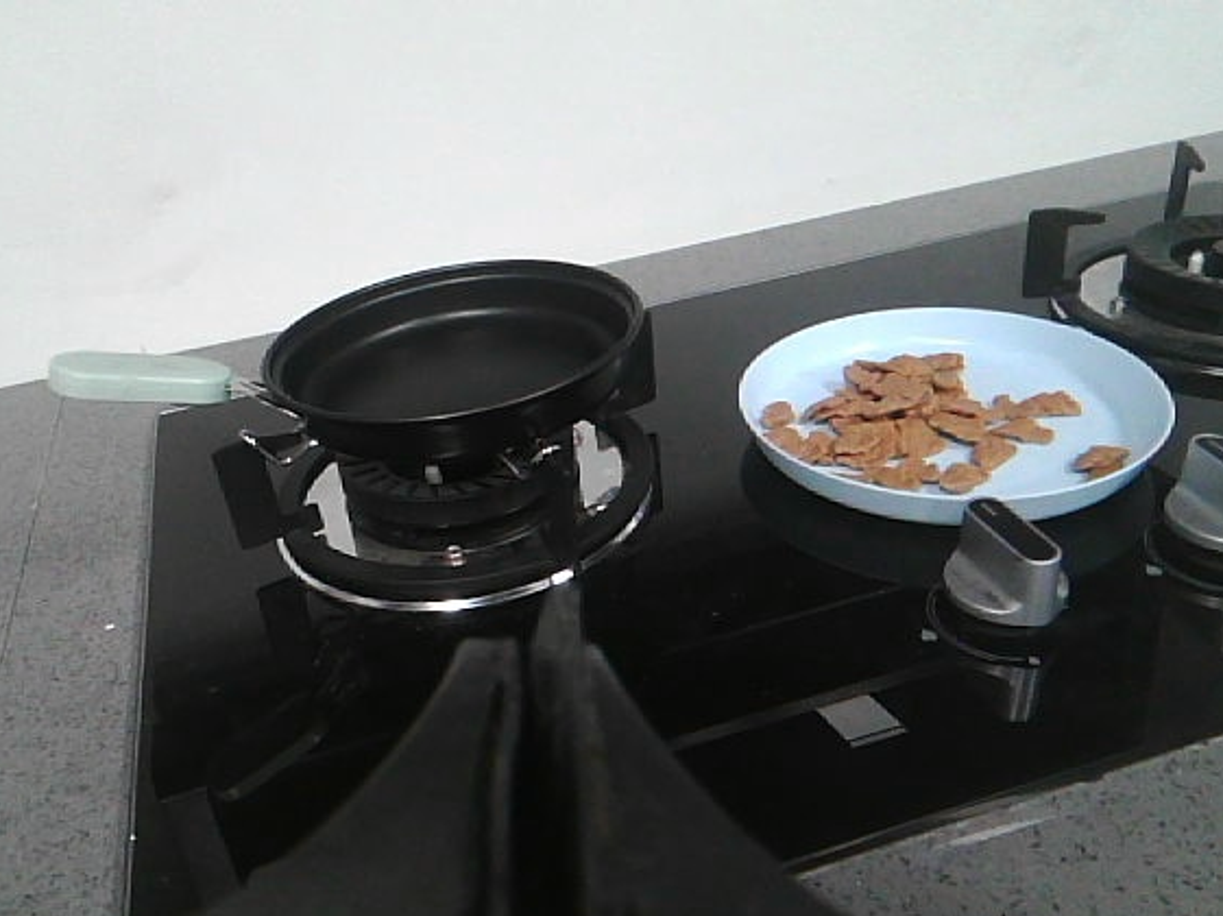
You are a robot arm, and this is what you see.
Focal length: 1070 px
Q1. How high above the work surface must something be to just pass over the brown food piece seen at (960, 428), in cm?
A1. 1.6 cm.

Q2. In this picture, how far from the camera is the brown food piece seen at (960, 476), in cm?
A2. 46.2 cm.

